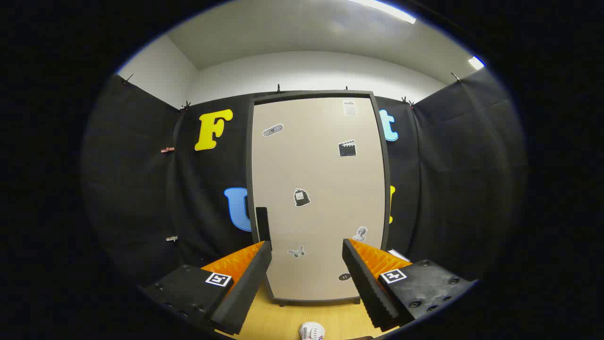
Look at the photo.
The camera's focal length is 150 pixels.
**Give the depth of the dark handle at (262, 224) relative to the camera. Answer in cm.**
39.4cm.

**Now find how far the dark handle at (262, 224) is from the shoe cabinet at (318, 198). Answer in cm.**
17.5cm.

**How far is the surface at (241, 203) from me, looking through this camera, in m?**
0.804m.

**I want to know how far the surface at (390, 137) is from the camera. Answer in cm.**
92.3cm.

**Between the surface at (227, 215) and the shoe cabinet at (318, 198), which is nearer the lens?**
The shoe cabinet at (318, 198).

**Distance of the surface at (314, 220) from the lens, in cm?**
37.9cm.

